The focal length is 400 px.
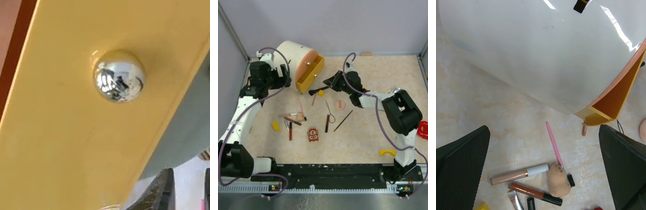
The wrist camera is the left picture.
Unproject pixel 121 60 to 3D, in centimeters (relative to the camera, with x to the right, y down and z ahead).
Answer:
(0.7, -1.8, 17.3)

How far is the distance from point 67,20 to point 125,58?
0.03m

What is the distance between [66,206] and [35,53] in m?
0.10

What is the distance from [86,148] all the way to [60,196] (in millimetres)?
36

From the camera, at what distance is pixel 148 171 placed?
264mm

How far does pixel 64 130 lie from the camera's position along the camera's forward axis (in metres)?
0.20

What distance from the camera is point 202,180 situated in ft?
1.09

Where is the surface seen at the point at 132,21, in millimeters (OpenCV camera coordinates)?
(12, -35, 171)

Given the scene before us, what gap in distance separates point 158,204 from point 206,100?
0.15 metres

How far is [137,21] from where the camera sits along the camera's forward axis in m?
0.17

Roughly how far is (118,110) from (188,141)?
8.5 centimetres

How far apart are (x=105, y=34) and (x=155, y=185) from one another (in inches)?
2.94

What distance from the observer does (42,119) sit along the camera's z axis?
0.636 feet

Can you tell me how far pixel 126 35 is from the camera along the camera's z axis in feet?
0.57

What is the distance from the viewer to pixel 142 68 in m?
0.18

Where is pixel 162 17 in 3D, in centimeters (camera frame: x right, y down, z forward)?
(2.4, -3.7, 17.2)

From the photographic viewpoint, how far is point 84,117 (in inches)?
7.75

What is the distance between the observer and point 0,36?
0.659 feet
